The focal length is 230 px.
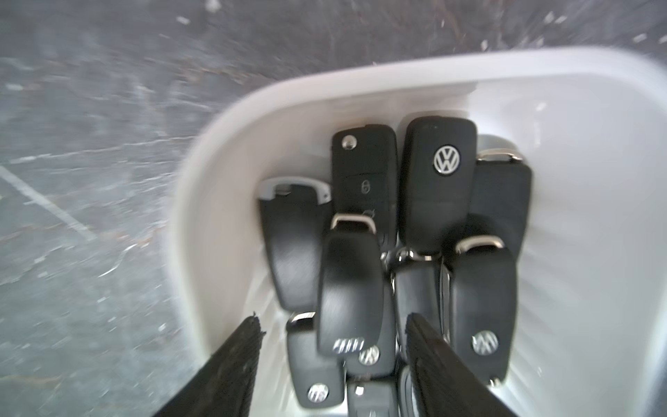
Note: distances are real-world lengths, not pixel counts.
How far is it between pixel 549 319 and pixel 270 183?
0.507 feet

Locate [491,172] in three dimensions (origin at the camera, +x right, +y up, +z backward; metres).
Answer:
(0.076, 0.012, -0.112)

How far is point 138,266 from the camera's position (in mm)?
146

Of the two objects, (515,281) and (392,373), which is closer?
(515,281)

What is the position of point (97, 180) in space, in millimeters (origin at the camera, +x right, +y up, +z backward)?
(-134, 10, -132)

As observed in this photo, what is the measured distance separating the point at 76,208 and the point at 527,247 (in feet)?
0.845

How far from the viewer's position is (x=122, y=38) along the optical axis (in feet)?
0.374

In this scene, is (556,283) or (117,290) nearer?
(556,283)

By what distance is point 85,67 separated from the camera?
0.117 metres

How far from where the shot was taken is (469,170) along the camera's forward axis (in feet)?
0.362

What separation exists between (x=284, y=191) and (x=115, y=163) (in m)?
0.099

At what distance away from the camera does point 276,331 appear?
139 millimetres

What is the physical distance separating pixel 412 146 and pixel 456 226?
0.149 ft

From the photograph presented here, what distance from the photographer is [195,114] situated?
12.3 centimetres

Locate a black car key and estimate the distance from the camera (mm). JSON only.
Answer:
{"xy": [347, 289], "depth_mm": 108}

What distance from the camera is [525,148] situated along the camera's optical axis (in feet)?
0.369

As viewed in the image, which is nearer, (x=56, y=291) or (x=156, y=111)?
(x=156, y=111)

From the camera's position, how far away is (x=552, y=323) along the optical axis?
11.6 cm
